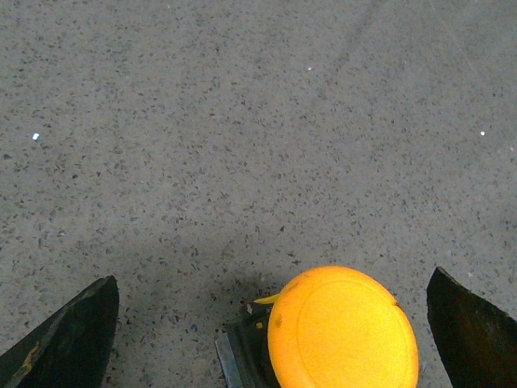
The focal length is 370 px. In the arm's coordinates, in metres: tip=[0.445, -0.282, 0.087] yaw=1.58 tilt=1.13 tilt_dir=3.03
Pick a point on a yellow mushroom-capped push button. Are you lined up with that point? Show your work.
Yellow mushroom-capped push button: at (345, 346)
Where the gripper would land if lowered vertically: (220, 330)
Offset right in the image ≈ 0.012 m
Offset up in the image ≈ -0.021 m
Image right, in the arm's axes = (cos(yaw), sin(yaw)) = (cos(1.58), sin(1.58)) = (-0.009, 1.000)
Image up, in the arm's axes = (-sin(yaw), cos(yaw)) = (-1.000, -0.009)
Move = offset right × image right + offset up × image up = 0.012 × (-0.009, 1.000) + (-0.021) × (-1.000, -0.009) = (0.021, 0.012) m
Goal = tip + move = (0.445, -0.282) + (0.021, 0.012) = (0.466, -0.270) m
Distance to move = √(0.021² + 0.012²) = 0.024 m
Lined up (within 0.02 m)? 0.024 ≥ 0.02, so no
